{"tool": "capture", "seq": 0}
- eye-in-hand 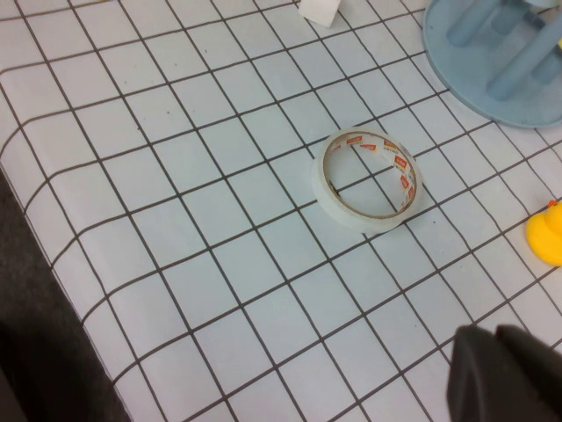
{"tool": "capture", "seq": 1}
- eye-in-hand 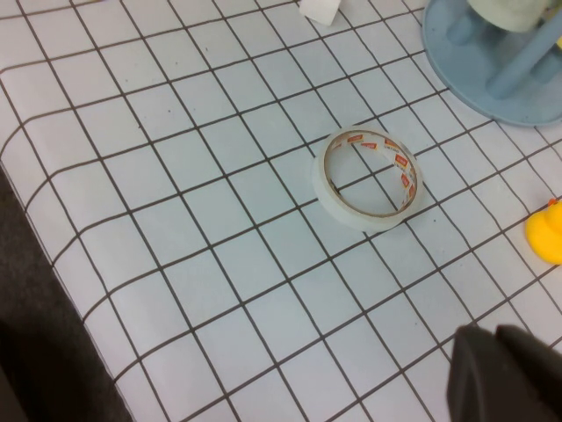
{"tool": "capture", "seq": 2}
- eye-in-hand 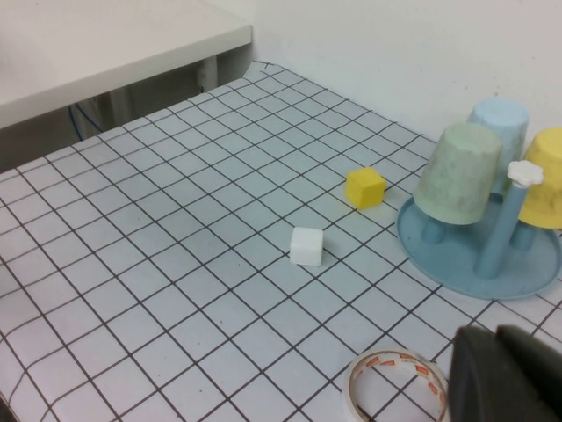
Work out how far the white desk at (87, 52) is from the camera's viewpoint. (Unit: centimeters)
86.5
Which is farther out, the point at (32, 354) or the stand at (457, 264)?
stand at (457, 264)
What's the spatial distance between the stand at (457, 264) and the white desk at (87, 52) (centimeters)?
66.2
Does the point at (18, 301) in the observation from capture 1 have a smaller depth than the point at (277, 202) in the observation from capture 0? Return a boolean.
false
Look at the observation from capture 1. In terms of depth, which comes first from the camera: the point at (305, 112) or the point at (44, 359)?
point at (305, 112)
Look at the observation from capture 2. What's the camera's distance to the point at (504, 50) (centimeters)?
64.2
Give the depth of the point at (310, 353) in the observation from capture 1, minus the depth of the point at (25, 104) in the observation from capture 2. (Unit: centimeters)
-40.7
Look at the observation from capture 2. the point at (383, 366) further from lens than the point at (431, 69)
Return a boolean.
false
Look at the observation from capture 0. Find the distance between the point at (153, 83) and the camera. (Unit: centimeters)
41.6
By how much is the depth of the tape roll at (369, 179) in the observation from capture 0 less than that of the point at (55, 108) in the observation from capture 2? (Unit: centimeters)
36.8
